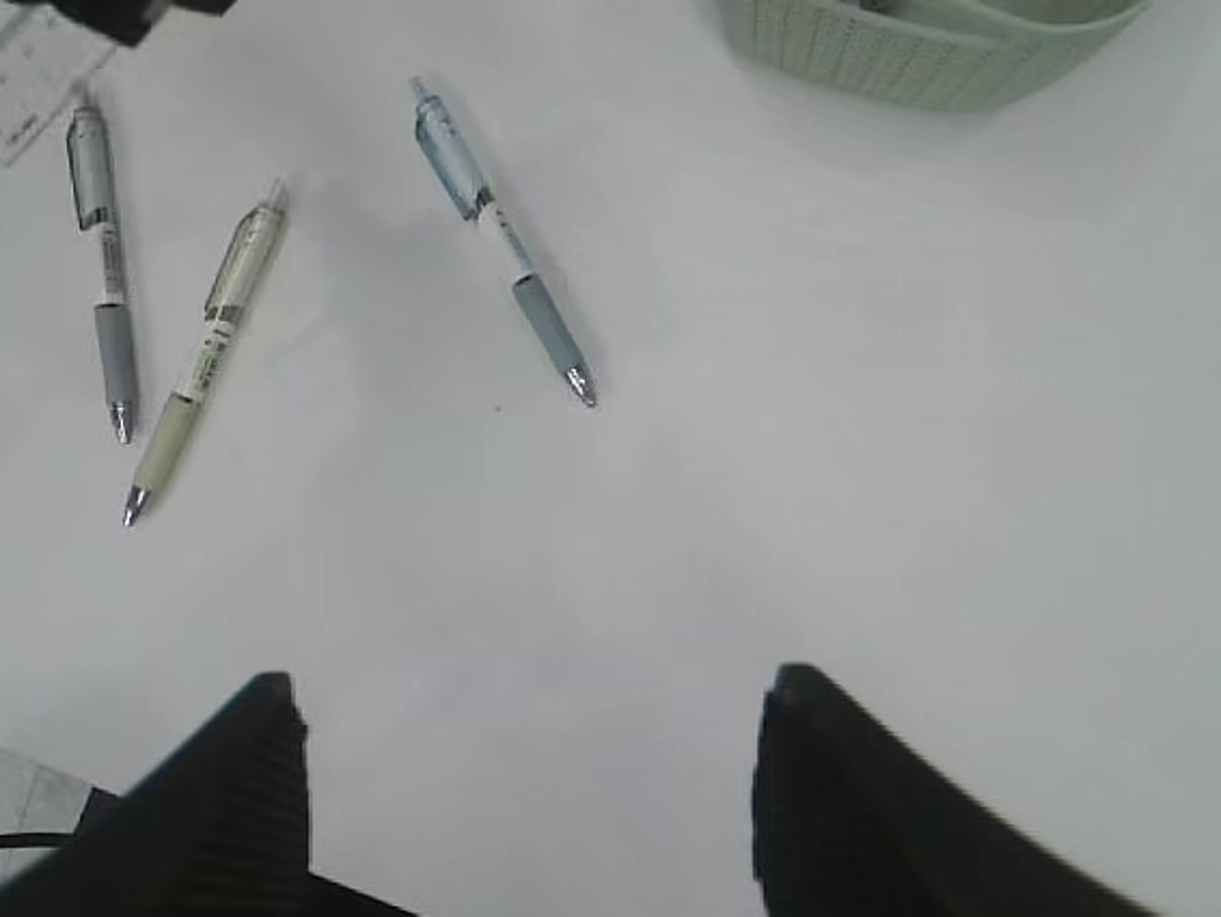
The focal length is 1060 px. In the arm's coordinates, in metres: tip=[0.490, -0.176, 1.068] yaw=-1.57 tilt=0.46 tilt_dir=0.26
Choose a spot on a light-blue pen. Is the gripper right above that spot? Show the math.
Light-blue pen: at (436, 134)
Going straight down, the gripper lands at: (604, 558)
Offset right in the picture ≈ -0.067 m
Offset up in the picture ≈ 0.167 m
Picture right, in the arm's axes = (cos(yaw), sin(yaw)) = (cos(-1.57), sin(-1.57)) = (0.001, -1.000)
Picture up, in the arm's axes = (-sin(yaw), cos(yaw)) = (1.000, 0.001)
Move = offset right × picture right + offset up × picture up = -0.067 × (0.001, -1.000) + 0.167 × (1.000, 0.001) = (0.167, 0.067) m
Target = tip + move = (0.490, -0.176) + (0.167, 0.067) = (0.657, -0.109) m
Length of the move = √(0.167² + 0.067²) = 0.180 m
Lined up (within 0.02 m)? 0.180 ≥ 0.02, so no
